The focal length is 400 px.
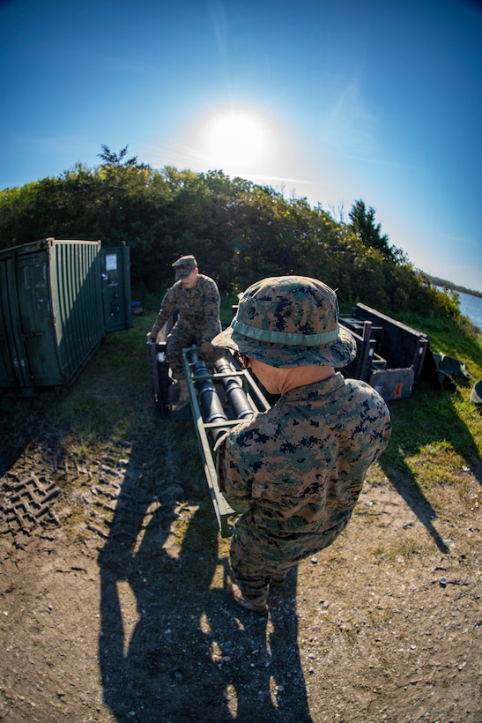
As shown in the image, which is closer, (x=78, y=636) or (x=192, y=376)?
(x=78, y=636)

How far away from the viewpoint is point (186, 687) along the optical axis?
8.11 ft

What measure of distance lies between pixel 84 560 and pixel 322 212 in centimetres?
1234

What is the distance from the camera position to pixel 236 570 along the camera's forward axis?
2.71m

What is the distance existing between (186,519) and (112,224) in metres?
10.7

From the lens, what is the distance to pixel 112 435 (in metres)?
5.14

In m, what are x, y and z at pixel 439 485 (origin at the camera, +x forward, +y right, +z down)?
(4.42, 2.19, 1.37)

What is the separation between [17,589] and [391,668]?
2767mm

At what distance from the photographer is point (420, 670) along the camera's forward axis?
257 centimetres

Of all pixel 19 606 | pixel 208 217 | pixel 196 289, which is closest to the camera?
pixel 19 606

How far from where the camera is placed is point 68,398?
5.89 m

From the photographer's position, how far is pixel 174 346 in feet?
18.1

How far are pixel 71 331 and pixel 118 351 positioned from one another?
1.88 meters

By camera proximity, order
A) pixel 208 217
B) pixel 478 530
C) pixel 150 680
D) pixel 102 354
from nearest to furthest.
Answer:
1. pixel 150 680
2. pixel 478 530
3. pixel 102 354
4. pixel 208 217

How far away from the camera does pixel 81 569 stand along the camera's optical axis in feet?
10.8

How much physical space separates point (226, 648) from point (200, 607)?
36cm

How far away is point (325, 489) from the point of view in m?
2.05

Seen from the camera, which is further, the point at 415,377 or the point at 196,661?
the point at 415,377

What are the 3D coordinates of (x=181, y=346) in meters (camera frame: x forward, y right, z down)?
(5.57, -0.82, -0.21)

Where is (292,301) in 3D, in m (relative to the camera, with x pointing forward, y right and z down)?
(1.84, 0.24, -0.28)

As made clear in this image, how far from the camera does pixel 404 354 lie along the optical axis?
21.8 feet

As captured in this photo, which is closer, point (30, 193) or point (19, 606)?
point (19, 606)

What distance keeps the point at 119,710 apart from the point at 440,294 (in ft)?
42.4
